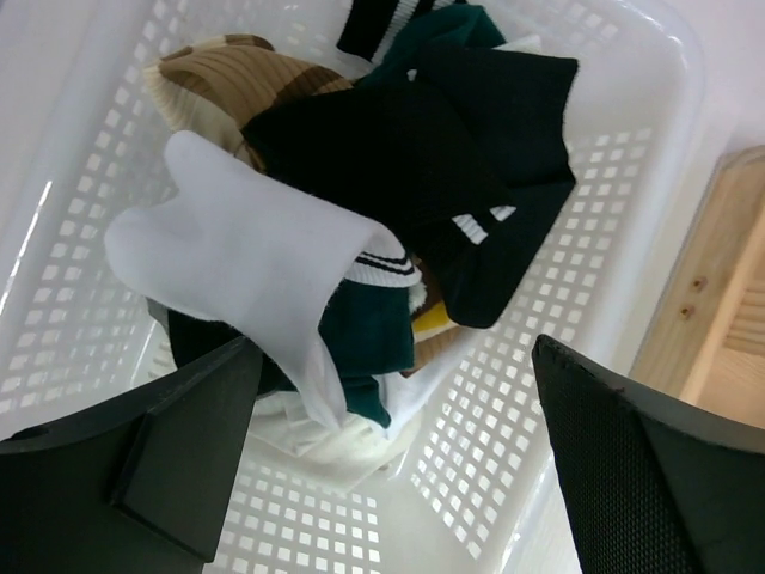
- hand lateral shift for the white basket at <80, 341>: 16 centimetres left
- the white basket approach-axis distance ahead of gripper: 5 centimetres
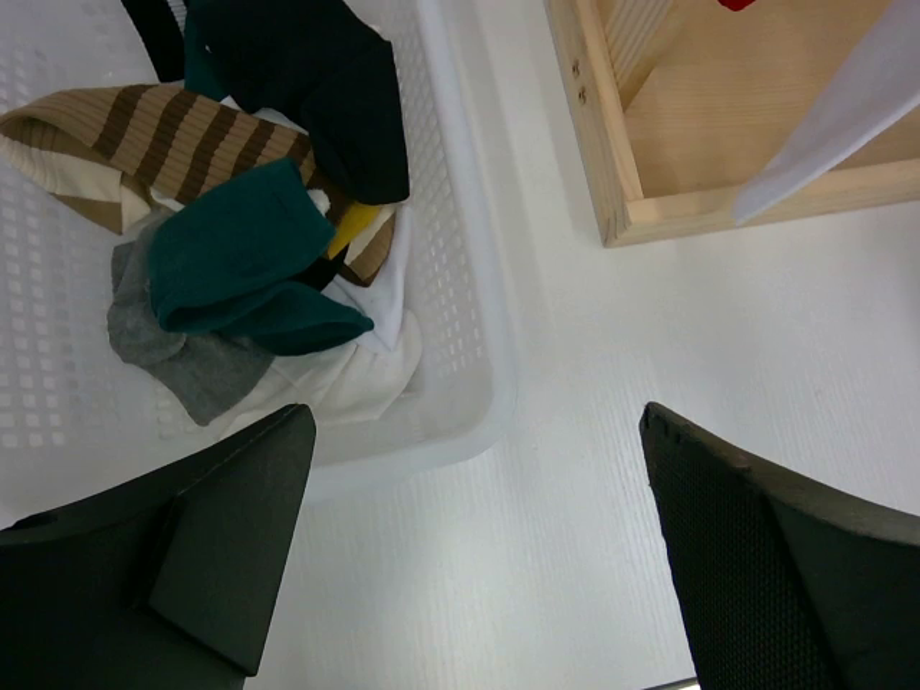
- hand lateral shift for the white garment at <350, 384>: 8 centimetres left
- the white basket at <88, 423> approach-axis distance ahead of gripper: 9 centimetres
